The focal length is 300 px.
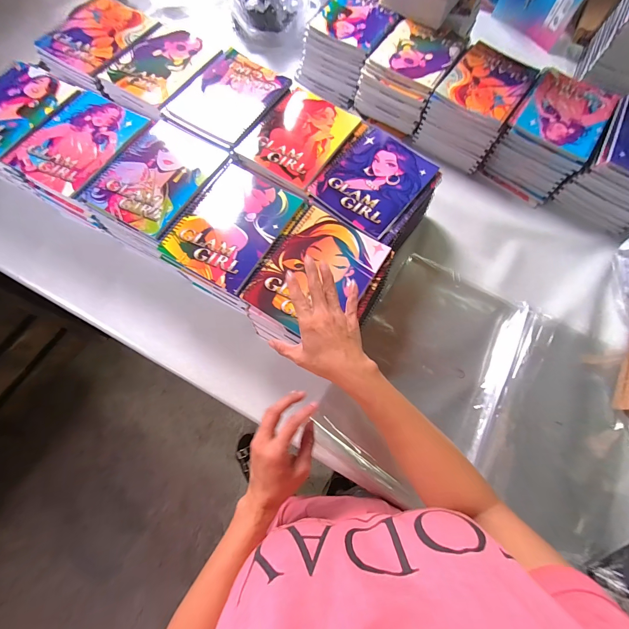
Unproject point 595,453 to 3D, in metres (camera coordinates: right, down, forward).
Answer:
(0.451, 0.223, 0.486)

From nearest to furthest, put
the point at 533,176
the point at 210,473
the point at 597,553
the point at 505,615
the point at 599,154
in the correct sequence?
the point at 505,615, the point at 597,553, the point at 599,154, the point at 533,176, the point at 210,473

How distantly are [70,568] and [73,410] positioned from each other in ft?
1.81

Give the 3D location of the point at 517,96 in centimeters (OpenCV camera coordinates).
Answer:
(39.4, -42.2, 58.5)

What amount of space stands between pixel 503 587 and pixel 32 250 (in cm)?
81.4

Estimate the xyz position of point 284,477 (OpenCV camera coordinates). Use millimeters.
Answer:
(-35, 187, 347)

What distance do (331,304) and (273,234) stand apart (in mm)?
167

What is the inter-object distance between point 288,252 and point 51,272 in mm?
458

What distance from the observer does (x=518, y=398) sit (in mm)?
500

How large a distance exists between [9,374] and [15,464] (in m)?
0.37

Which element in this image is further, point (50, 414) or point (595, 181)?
point (50, 414)

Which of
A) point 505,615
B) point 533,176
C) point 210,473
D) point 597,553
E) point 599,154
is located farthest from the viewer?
point 210,473

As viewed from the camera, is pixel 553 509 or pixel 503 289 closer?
pixel 553 509

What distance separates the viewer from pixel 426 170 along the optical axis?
1.737 feet

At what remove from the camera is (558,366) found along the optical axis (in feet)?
1.71

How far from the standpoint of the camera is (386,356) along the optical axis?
535 millimetres

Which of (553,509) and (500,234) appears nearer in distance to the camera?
(553,509)

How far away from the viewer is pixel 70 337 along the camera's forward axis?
1218 millimetres

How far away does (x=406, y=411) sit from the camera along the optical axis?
0.34 metres

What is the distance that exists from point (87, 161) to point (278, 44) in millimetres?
564

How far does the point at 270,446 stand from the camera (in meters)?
0.35

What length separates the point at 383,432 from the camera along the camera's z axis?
0.34 meters

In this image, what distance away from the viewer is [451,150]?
2.133 ft
